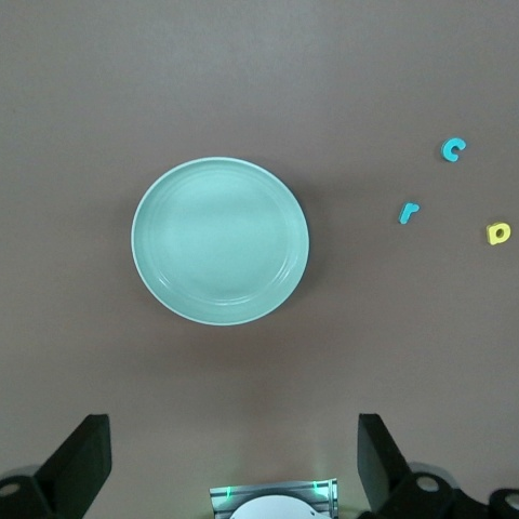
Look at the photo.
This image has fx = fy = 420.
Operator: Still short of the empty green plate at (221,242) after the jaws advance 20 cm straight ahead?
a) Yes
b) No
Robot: a
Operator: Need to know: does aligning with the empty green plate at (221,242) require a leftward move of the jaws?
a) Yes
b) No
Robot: a
